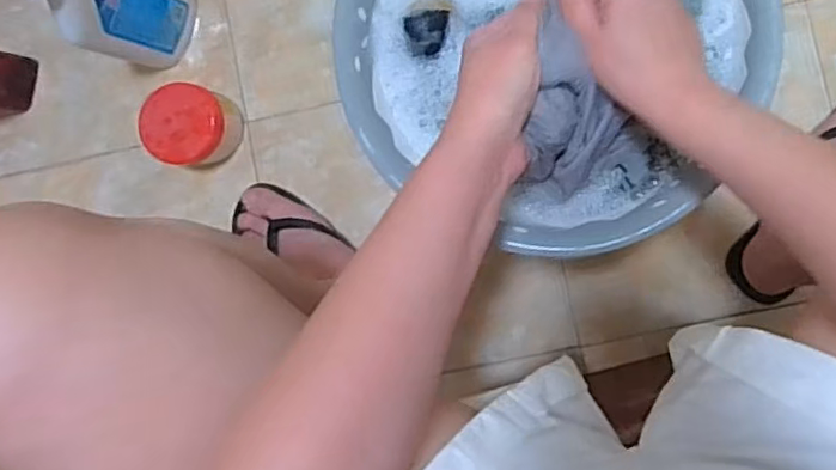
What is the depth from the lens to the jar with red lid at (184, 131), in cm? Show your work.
Edges: (137, 125), (244, 125)
Physical size parallel to the image plane ≈ 9.7 cm
Size in the image = 244 − 137 = 107 px
Focal length ≈ 710 px
Depth = focal length × physical size / size in the image = 710 × 9.7 / 107 = 64.4 cm
